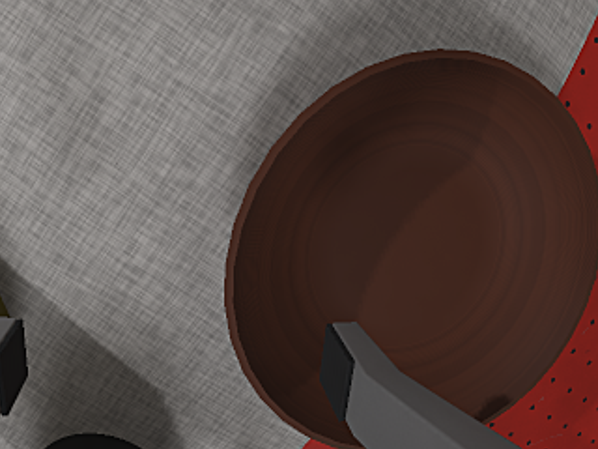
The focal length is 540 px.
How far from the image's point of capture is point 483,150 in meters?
0.215

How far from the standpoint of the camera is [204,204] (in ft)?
0.674

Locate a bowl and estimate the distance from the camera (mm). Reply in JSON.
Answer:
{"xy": [417, 236], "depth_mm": 223}

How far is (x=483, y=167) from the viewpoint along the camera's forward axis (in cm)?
22.0

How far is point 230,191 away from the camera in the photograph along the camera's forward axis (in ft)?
0.677

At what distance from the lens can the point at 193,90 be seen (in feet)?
0.636

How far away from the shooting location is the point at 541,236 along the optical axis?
22.5cm

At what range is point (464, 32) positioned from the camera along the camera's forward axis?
210 millimetres

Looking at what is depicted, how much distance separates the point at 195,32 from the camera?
0.188 m
